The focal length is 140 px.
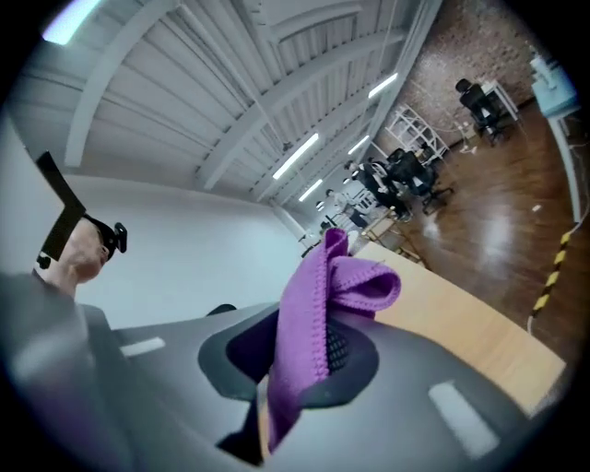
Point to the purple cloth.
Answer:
[341, 277]

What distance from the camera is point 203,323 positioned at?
0.194 ft

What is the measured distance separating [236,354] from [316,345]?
0.040 metres

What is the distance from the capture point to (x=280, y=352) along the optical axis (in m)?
0.071

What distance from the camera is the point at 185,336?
4.6 cm

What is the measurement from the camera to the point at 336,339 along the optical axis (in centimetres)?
6.1

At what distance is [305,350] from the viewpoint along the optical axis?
0.061m

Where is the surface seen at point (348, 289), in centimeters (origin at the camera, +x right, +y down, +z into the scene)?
(3.7, 3.8, 8.9)

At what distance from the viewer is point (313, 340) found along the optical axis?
6.1 centimetres

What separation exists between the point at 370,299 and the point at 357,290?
0.012 m

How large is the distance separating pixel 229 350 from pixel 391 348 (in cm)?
7.0

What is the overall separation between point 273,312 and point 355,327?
0.160 feet

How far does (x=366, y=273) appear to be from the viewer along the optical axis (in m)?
0.085

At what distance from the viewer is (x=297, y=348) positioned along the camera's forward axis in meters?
0.064

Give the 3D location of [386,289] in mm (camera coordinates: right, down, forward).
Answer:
(66, 39, 87)
